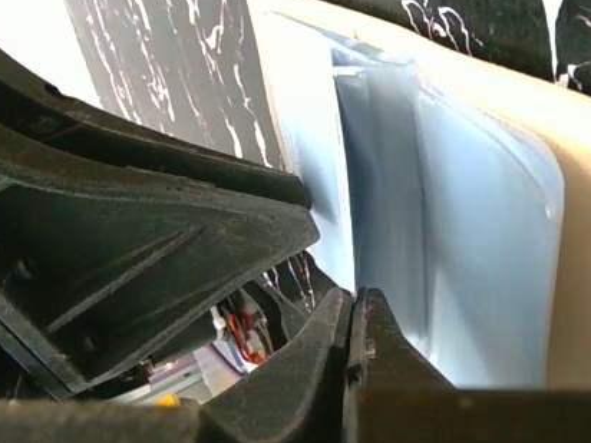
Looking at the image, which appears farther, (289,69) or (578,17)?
(289,69)

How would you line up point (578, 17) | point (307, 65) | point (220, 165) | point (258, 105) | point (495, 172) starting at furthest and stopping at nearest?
point (258, 105), point (220, 165), point (307, 65), point (495, 172), point (578, 17)

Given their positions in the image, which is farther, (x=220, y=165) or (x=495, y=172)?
(x=220, y=165)

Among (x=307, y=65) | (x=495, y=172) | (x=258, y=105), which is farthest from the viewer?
(x=258, y=105)

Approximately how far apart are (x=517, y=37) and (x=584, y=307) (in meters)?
0.053

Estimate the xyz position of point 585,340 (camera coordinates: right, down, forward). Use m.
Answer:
(0.058, 0.024, 0.117)

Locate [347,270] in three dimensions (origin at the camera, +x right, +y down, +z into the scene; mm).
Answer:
(16, 14, 184)

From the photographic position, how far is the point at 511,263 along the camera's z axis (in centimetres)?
12.6

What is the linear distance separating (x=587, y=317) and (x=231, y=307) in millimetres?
323

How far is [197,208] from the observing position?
0.179m

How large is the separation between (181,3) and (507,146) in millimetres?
210

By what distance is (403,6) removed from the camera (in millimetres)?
140

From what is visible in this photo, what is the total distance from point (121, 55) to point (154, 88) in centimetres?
6.8

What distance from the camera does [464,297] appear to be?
150mm

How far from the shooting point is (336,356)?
3.87 inches

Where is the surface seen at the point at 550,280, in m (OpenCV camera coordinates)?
(0.050, 0.012, 0.116)

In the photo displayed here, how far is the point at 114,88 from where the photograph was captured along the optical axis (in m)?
0.531

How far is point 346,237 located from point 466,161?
0.056 meters

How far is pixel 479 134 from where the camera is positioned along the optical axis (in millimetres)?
123

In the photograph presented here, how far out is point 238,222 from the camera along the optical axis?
185mm

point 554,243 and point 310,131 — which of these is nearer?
point 554,243

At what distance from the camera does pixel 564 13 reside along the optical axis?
0.100 m

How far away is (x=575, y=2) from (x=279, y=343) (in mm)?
294
